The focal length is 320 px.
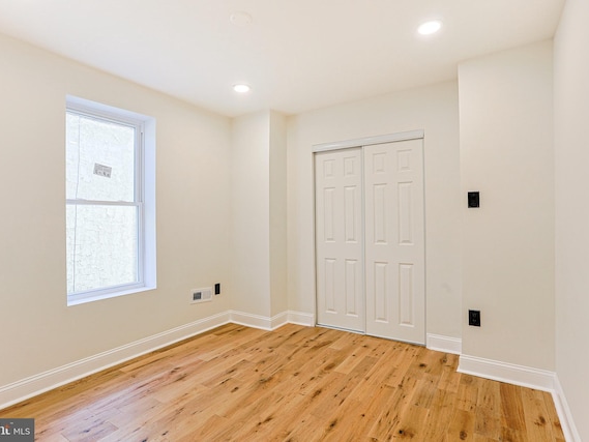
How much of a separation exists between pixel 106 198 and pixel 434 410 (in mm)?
3083

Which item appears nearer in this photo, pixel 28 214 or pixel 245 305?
pixel 28 214

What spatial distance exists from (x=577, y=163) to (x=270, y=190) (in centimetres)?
263

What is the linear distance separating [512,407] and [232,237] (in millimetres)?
3038

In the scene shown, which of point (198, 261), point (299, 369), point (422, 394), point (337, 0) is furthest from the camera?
point (198, 261)

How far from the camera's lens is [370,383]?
2.38 meters

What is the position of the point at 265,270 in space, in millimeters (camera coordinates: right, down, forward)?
(-333, 571, 3646)

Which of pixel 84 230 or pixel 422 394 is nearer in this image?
pixel 422 394

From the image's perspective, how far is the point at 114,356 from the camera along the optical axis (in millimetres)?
2749

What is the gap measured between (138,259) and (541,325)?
3453 mm

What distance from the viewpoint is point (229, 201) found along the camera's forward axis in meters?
3.93

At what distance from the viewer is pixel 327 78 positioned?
2.85 metres

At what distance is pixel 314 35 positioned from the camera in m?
2.18

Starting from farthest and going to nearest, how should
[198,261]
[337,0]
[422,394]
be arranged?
[198,261]
[422,394]
[337,0]

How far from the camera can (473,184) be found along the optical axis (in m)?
2.47

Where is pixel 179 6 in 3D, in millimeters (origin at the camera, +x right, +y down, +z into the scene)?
(-681, -1269, 1880)

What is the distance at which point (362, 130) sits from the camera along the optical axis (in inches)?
133

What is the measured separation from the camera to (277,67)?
2654 millimetres

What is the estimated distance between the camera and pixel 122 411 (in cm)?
206

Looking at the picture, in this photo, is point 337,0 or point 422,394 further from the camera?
point 422,394

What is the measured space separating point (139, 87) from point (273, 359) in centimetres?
279

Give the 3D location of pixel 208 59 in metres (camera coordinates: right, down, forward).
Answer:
(-0.68, -1.27, 2.50)

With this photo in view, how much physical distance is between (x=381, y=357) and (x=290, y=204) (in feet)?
6.38
